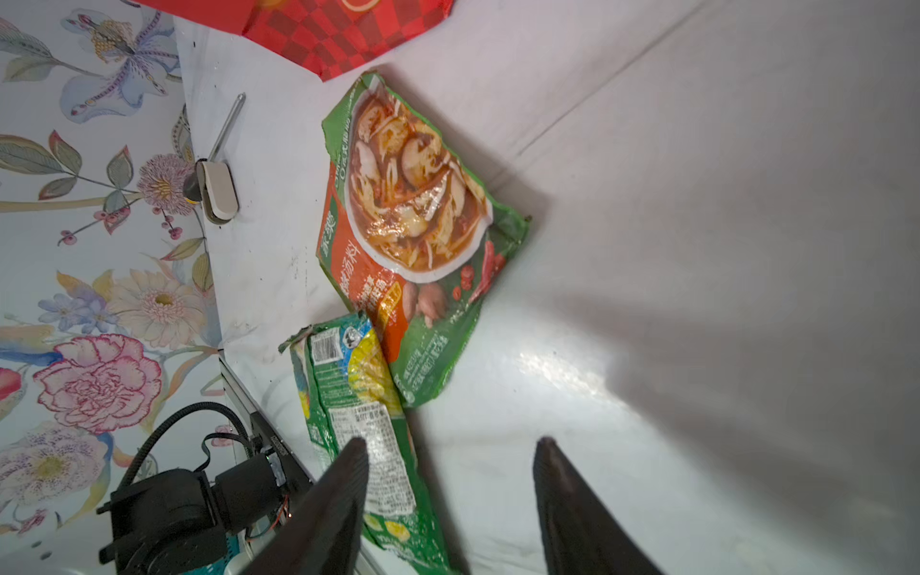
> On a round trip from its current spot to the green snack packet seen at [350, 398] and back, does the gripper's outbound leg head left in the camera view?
Yes
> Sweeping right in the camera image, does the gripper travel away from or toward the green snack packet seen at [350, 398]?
Away from
